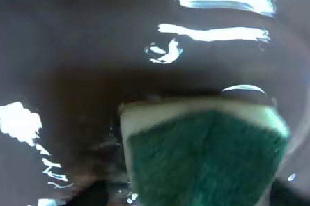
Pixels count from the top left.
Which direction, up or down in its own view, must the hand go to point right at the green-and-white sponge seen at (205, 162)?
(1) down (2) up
(2) up

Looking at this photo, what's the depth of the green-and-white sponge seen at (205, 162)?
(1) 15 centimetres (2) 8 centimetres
(2) 8 centimetres

